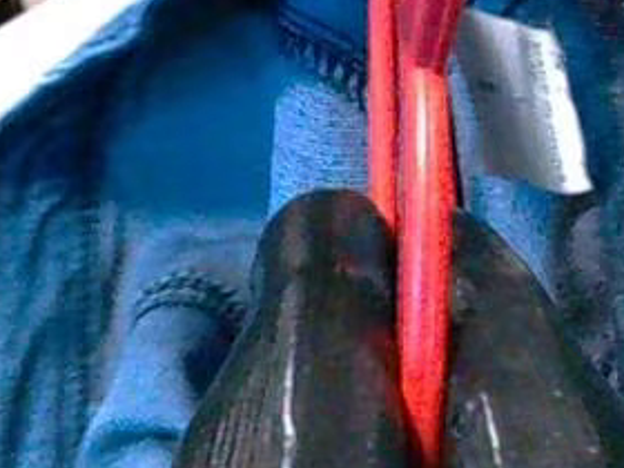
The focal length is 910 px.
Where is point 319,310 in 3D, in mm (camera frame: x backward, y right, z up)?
(-68, 1, -6)

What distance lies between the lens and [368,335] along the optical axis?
6.8 centimetres

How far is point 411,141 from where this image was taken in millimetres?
71

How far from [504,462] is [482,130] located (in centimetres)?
6.4

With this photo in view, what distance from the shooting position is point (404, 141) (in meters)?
0.07

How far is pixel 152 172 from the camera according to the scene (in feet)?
0.69

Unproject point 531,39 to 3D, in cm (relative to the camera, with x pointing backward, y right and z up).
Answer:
(-10.4, 2.6, 2.3)

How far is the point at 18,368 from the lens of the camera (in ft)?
0.70

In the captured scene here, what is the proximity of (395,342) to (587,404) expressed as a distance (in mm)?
15

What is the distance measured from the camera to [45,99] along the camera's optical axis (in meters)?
0.19

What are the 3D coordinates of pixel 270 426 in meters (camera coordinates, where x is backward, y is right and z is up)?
(-0.061, -0.003, -0.013)

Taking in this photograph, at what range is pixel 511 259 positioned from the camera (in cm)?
7.8

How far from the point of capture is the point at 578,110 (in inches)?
4.21

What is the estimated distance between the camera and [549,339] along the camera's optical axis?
69 mm
